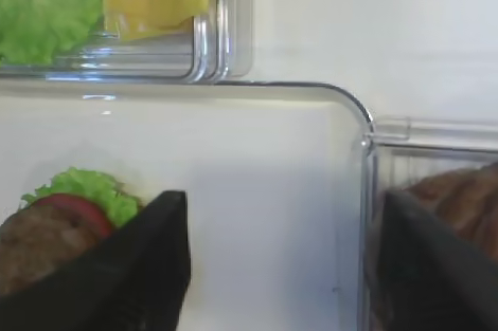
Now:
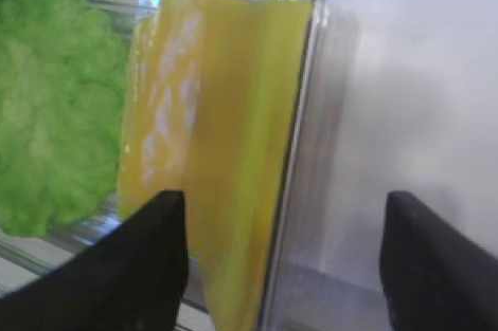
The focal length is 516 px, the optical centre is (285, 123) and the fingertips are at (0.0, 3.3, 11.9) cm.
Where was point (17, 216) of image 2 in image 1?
[29, 52]
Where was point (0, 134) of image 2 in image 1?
out of view
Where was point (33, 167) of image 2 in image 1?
[36, 16]
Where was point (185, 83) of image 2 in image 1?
out of view
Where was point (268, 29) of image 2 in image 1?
out of view
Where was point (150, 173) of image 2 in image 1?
out of view
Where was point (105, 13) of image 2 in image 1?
out of view
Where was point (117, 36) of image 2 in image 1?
out of view
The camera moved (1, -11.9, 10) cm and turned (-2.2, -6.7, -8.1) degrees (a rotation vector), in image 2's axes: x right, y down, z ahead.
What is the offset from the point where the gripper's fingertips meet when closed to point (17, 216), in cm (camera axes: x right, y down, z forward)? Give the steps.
Match in image 1: (29, 52)
Lens distortion: small
Corrected for the turn = (29, 52) rotated by (2.2, 6.7, 8.1) degrees = (112, 6)
Parallax in y = 6 − 216 = -210 px
Pixels from centre = 6 − 123 = -117 px
Depth = (focal length × move down − pixels from centre × move ahead) / parallax = (516 × (-11.9) − (-117) × 10) / (-210) = (-6140.4 − (-1170)) / (-210) = -4970.4 / (-210) = 23.7 cm
Right of the camera = (x − centre x) × depth / focal length = (17 − 285) × 23.7 / 516 = -12.3 cm
Down from the camera = (y − centre y) × depth / focal length = (216 − 123) × 23.7 / 516 = 4.3 cm
Offset = (right, down, depth) − fingertips = (-12.3, 4.3, 23.7) − (0.0, 3.3, 11.9) = (-12.3, 1.0, 11.8) cm
Between the fingers? no
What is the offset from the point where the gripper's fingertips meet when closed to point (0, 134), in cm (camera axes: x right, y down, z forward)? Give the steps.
Match in image 1: out of view, so can't triangulate
Depth ≈ 24.5 cm
Right of the camera = (x − centre x) × depth / focal length = (0 − 285) × 24.5 / 516 = -13.5 cm
Down from the camera = (y − centre y) × depth / focal length = (134 − 123) × 24.5 / 516 = 0.5 cm
Offset = (right, down, depth) − fingertips = (-13.5, 0.5, 24.5) − (0.0, 3.3, 11.9) = (-13.5, -2.8, 12.6) cm
Between the fingers? no
